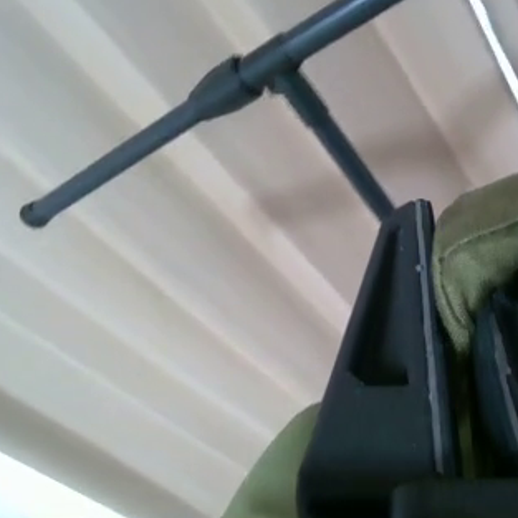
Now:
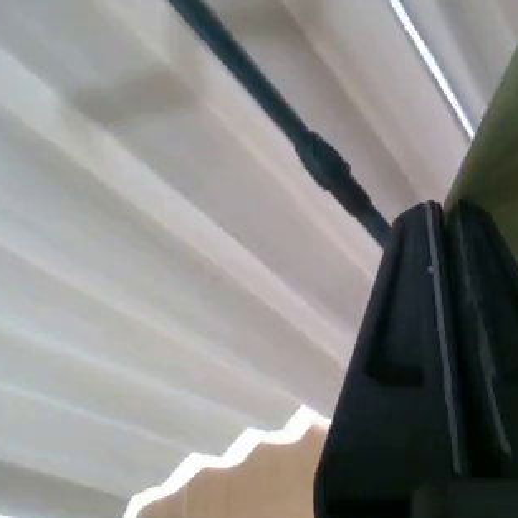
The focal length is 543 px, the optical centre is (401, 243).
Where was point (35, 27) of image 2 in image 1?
[238, 153]
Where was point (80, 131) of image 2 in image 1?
[253, 230]
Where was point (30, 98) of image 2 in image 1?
[222, 202]
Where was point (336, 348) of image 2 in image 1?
hidden
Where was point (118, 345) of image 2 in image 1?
[244, 398]
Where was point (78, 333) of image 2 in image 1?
[214, 383]
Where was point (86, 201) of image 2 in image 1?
[246, 282]
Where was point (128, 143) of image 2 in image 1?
[288, 243]
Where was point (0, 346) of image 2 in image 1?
[153, 381]
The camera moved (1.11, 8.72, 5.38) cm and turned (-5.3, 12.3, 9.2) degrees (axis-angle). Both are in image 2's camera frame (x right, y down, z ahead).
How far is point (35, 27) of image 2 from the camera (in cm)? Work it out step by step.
Same point in image 1: (238, 153)
Lens distortion: small
Without the rotation = (238, 153) rotated by (5.3, -12.3, -9.2) degrees = (77, 130)
Shift in y = 130 − 27 = 103 px
Pixels from centre = 130 − 243 = -113 px
Depth = (focal length × move down − pixels from centre × move ahead) ÷ shift = (543 × 8.72 − (-113) × 5.38) ÷ 103 = (4734.96 − (-607.94)) ÷ 103 = 5342.9 ÷ 103 = 51.9 cm
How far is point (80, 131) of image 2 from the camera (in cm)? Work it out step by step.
Same point in image 1: (253, 230)
Lens distortion: small
Without the rotation = (253, 230) rotated by (5.3, -12.3, -9.2) degrees = (113, 212)
Shift in y = 212 − 131 = 81 px
Pixels from centre = 212 − 243 = -31 px
Depth = (focal length × move down − pixels from centre × move ahead) ÷ shift = (543 × 8.72 − (-31) × 5.38) ÷ 81 = (4734.96 − (-166.78)) ÷ 81 = 4901.74 ÷ 81 = 60.5 cm
